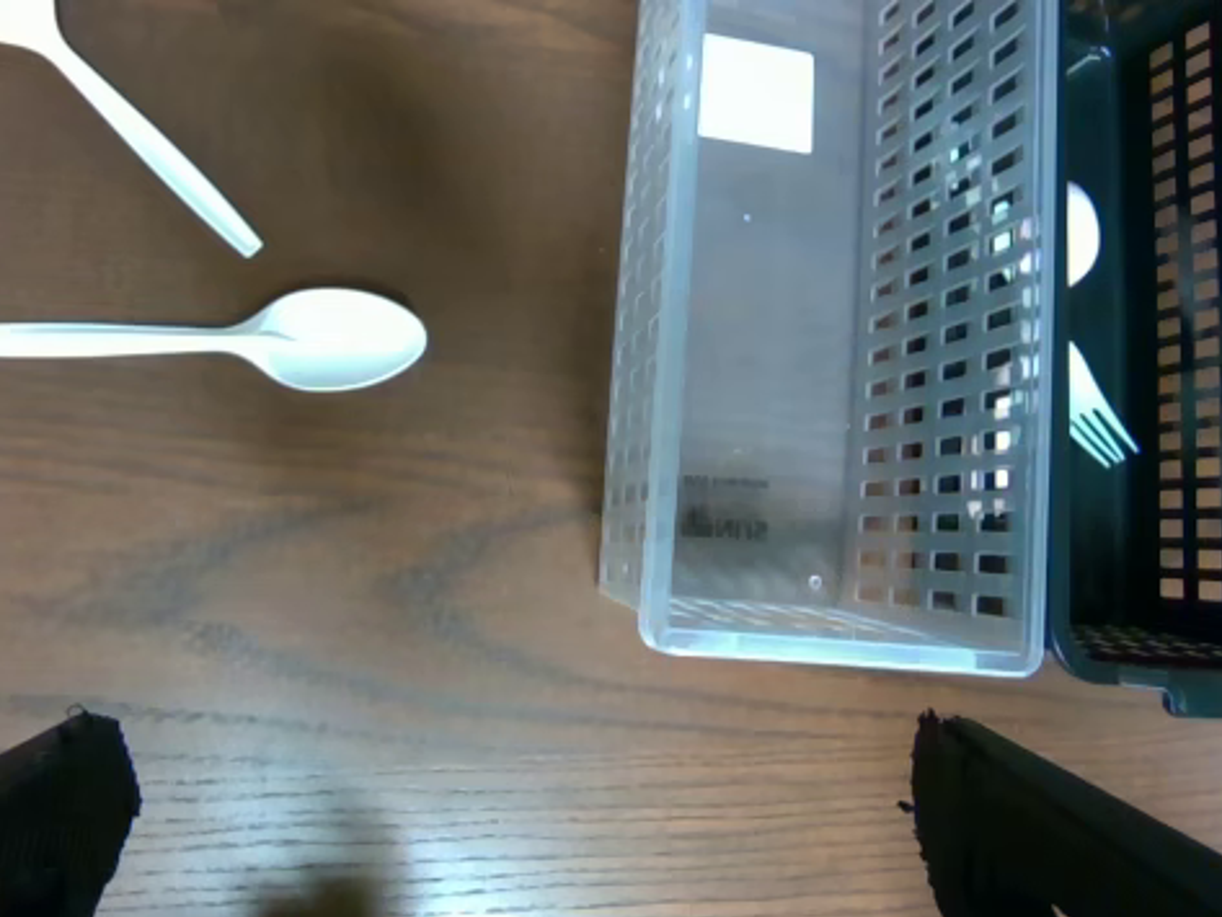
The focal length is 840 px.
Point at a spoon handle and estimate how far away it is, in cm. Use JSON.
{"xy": [164, 158], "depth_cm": 29.9}
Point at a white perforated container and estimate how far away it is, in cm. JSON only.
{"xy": [825, 494], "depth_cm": 34.1}
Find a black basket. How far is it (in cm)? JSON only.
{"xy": [1192, 528], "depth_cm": 33.4}
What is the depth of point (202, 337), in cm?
29.7
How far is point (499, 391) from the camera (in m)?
0.319
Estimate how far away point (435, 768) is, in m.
0.303
